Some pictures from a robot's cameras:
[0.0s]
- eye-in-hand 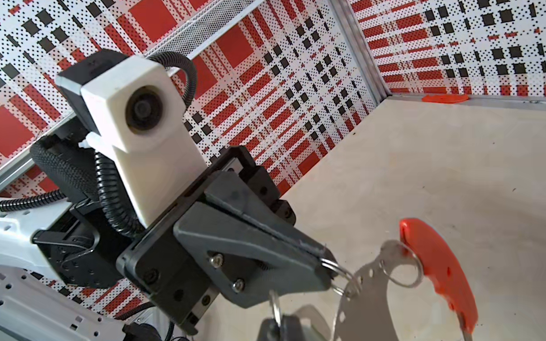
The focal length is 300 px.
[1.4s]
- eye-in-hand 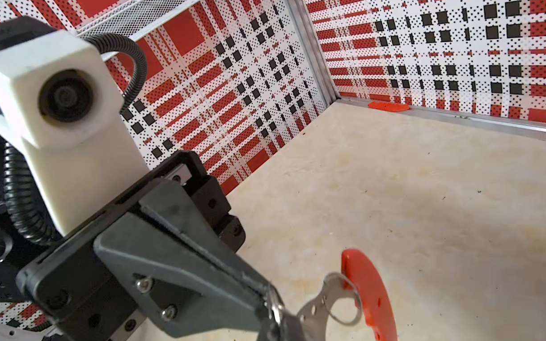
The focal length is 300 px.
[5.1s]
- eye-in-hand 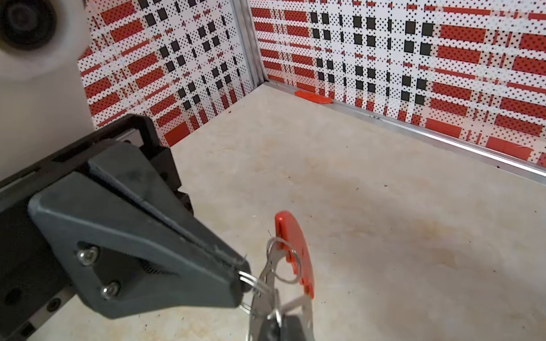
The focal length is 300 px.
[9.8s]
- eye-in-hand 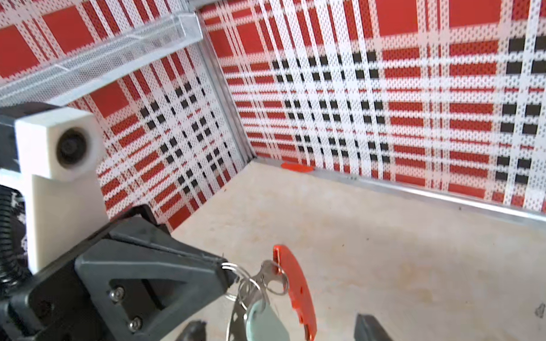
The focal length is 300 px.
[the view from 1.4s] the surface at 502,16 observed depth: 18.3 in
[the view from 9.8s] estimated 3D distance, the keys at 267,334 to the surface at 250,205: 24.9 in
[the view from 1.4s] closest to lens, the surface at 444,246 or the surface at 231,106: The surface at 444,246
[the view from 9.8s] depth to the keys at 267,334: 6.3 in
